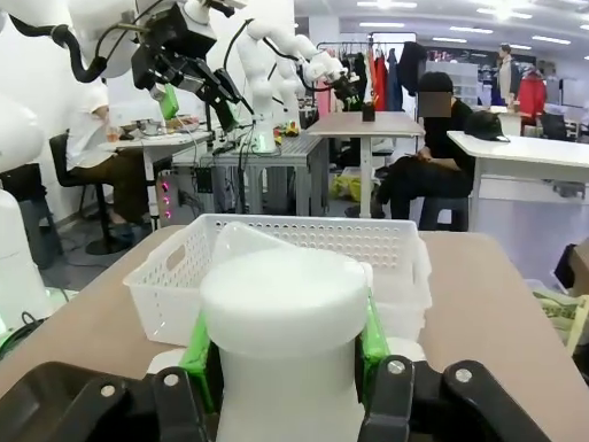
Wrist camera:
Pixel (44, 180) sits two hundred seventy-seven centimetres from the camera.
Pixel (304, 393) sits eleven centimetres from the camera.
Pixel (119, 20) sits fifty centimetres from the camera.
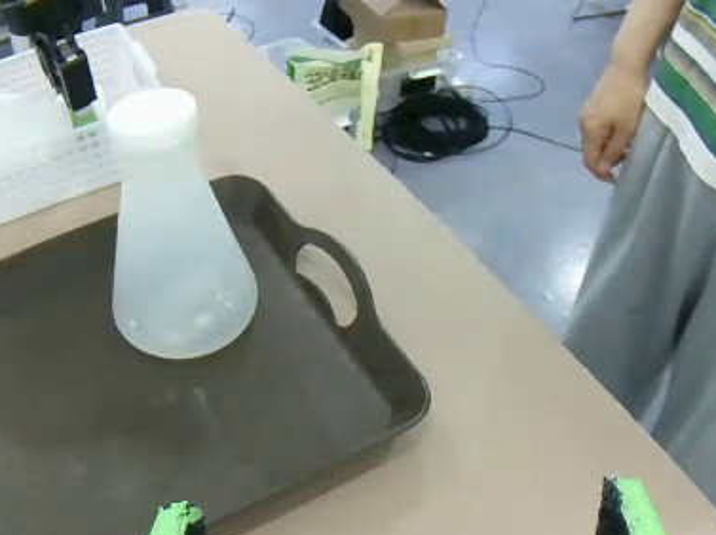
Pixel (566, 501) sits forty centimetres from the camera.
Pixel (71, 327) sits forty-eight centimetres from the camera.
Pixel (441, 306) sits fifty-one centimetres from the camera.
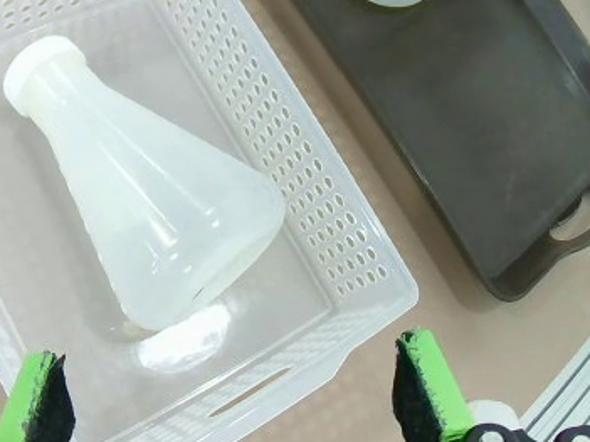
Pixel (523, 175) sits forty-nine centimetres from the camera.
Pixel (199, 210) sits thirty centimetres from the camera.
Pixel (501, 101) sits fifty centimetres from the camera.
